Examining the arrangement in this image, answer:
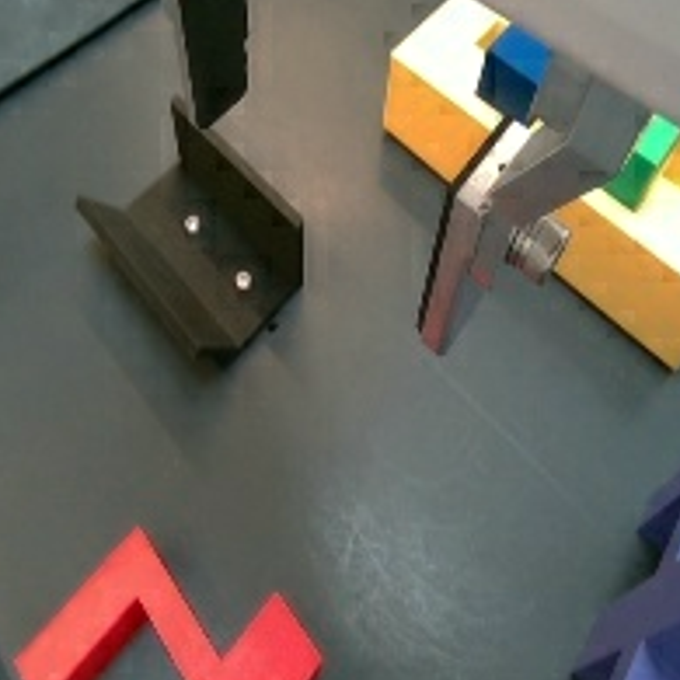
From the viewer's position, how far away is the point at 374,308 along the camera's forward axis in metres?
0.35

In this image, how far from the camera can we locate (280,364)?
334 millimetres

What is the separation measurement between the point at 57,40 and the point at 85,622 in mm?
358

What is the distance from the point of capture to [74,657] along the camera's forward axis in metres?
0.23

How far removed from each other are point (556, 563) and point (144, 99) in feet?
1.23

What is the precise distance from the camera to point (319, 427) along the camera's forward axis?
0.32 meters

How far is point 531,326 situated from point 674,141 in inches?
4.32

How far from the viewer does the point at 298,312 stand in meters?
0.35

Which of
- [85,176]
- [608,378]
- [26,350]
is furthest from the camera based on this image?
[85,176]

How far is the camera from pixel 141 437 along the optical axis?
30.8cm

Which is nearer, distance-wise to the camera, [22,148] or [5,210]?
[5,210]

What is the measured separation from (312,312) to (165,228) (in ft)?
0.36

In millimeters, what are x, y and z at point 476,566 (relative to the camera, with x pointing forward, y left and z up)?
(296, -71, -89)

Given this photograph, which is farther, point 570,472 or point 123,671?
point 570,472

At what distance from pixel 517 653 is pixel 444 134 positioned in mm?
245

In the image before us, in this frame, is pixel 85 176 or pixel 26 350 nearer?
pixel 26 350

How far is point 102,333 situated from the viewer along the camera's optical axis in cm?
33.3

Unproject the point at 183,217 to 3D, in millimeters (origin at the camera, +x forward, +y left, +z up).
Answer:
(368, 109, 64)

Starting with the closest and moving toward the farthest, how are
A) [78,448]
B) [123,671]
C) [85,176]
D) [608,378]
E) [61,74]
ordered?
[123,671], [78,448], [608,378], [85,176], [61,74]

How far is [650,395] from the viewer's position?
1.133 feet

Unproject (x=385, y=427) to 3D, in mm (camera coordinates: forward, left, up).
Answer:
(323, -26, -38)

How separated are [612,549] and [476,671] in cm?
9.2

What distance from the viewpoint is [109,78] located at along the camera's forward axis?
42.7 cm
